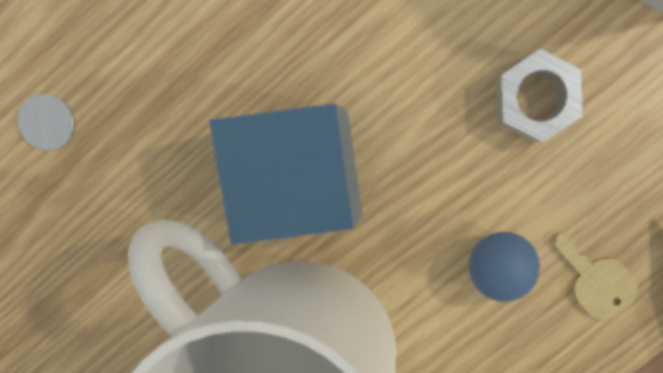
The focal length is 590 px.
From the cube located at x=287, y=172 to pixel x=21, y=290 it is 15 cm.
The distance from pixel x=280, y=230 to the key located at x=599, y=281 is 14 cm.
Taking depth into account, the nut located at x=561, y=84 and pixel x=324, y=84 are 10 cm apart.
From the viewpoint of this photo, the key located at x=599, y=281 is 25 cm away.
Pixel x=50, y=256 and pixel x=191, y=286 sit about 6 cm from each other.
